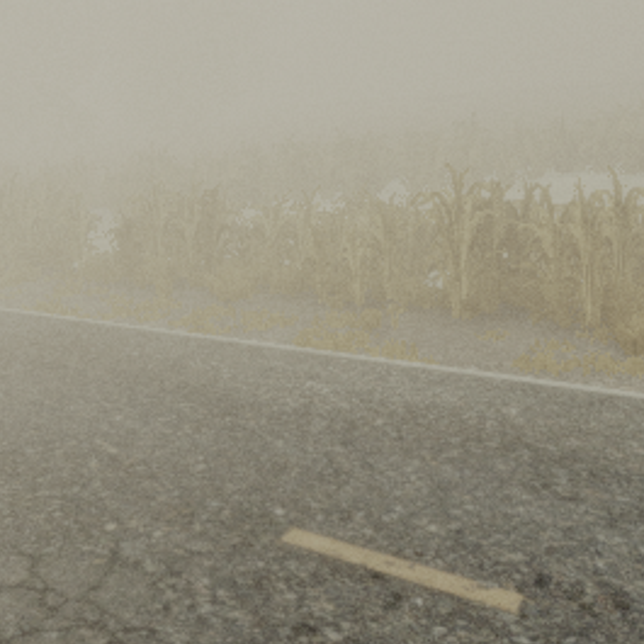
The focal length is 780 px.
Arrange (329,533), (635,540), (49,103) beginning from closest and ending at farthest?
(635,540) < (329,533) < (49,103)

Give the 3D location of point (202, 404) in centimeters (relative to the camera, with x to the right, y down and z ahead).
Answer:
(-130, 82, 858)

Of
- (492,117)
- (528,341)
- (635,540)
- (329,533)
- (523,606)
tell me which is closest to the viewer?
(523,606)

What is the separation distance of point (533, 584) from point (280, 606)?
163 cm

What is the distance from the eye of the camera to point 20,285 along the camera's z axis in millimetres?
15790

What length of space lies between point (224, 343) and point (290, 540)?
4938mm

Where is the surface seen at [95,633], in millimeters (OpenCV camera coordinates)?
(-1455, 1932, 5310)

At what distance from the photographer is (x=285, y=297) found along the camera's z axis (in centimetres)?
1311

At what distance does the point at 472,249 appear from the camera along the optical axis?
10998 millimetres

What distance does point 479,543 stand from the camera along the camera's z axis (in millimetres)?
5798

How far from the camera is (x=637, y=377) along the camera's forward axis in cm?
882

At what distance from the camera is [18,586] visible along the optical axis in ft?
19.2

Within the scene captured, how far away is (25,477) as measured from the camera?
7.34 meters

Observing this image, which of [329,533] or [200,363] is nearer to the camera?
[329,533]

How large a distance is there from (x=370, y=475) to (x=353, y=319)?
4.91 metres

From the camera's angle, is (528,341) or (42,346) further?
(42,346)

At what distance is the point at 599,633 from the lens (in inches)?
192

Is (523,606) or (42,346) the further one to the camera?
(42,346)

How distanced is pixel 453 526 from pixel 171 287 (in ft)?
29.5

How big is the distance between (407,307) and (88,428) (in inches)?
214

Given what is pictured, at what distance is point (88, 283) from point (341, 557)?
11023mm

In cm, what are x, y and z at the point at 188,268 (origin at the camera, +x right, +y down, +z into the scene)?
(-259, -111, 1492)
